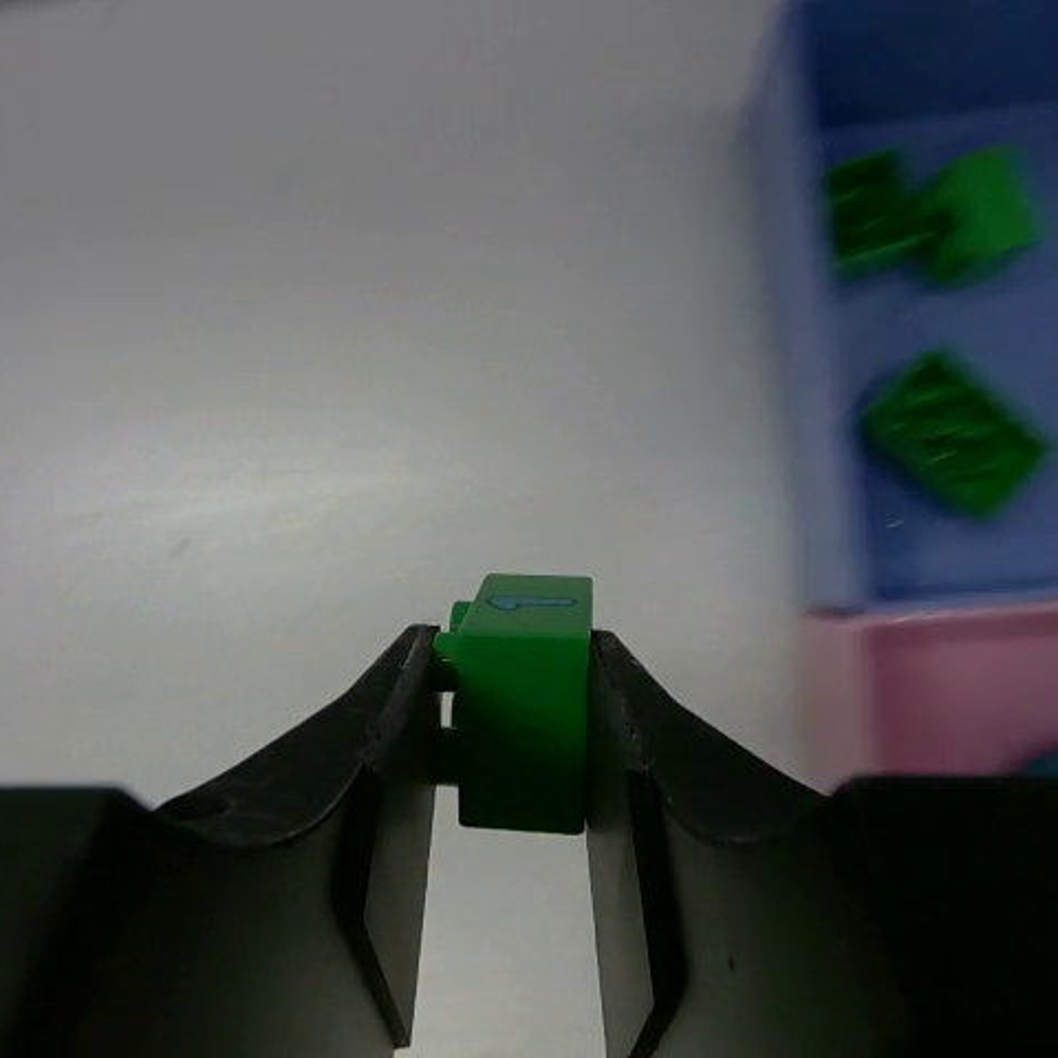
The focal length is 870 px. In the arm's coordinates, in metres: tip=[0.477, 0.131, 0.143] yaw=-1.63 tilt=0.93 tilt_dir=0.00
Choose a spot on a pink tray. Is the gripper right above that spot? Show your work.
Pink tray: at (940, 693)
Where the gripper would land: (508, 647)
Error right in the image: about 0.125 m
Error up in the image: about -0.024 m
Image right, in the arm's axes = (cos(yaw), sin(yaw)) = (cos(-1.63), sin(-1.63)) = (-0.059, -0.998)
Image up, in the arm's axes = (-sin(yaw), cos(yaw)) = (0.998, -0.059)
Move = error right * image right + error up * image up = 0.125 * (-0.059, -0.998) + (-0.024) * (0.998, -0.059) = (-0.031, -0.123) m
New position = tip + move = (0.477, 0.131) + (-0.031, -0.123) = (0.446, 0.008) m
Length of the move = sqrt((-0.031)^2 + (-0.123)^2) = 0.127 m
Lined up (within 0.02 m)? 0.127 >= 0.02, so no
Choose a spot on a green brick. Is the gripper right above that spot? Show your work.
Green brick: at (935, 419)
Where the gripper would land: (508, 647)
Error right in the image: about 0.121 m
Error up in the image: about 0.061 m
Image right, in the arm's axes = (cos(yaw), sin(yaw)) = (cos(-1.63), sin(-1.63)) = (-0.059, -0.998)
Image up, in the arm's axes = (-sin(yaw), cos(yaw)) = (0.998, -0.059)
Move = error right * image right + error up * image up = 0.121 * (-0.059, -0.998) + 0.061 * (0.998, -0.059) = (0.054, -0.124) m
New position = tip + move = (0.477, 0.131) + (0.054, -0.124) = (0.531, 0.007) m
Length of the move = sqrt(0.054^2 + (-0.124)^2) = 0.135 m
Lined up (within 0.02 m)? 0.135 >= 0.02, so no
